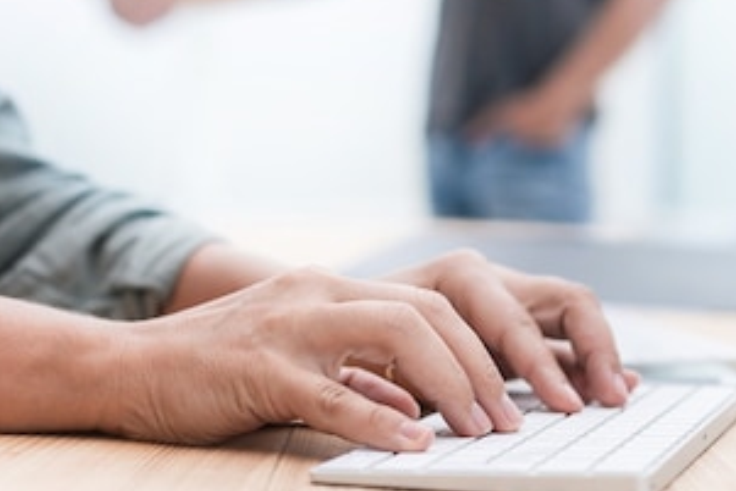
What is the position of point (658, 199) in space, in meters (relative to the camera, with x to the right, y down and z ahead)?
(0.73, -0.12, 3.81)

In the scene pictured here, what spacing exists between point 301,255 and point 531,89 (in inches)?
34.8

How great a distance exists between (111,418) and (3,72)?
3319 mm

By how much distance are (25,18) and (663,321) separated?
3031 millimetres

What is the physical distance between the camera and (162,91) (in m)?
3.94

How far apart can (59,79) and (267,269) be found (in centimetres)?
316

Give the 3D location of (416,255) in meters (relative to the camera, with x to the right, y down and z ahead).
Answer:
(0.04, 0.01, 1.35)

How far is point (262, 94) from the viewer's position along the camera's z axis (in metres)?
3.88

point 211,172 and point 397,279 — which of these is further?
point 211,172

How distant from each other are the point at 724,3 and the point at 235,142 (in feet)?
4.16

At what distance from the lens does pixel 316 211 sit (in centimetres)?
383

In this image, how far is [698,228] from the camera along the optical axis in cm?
373

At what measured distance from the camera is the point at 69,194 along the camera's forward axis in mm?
944

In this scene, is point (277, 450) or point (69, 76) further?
point (69, 76)

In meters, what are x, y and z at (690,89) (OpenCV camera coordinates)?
(0.80, -0.39, 3.77)

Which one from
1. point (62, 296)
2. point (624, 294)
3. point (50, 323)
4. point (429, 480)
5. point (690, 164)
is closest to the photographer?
point (429, 480)

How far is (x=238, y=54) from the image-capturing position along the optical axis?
3.90m

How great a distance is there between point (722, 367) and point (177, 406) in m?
0.36

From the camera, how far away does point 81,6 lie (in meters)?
3.90

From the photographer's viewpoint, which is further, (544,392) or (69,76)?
(69,76)

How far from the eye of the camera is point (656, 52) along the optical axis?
3794 millimetres

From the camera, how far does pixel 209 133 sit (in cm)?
391

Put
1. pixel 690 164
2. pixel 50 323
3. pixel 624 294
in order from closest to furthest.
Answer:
pixel 50 323 < pixel 624 294 < pixel 690 164
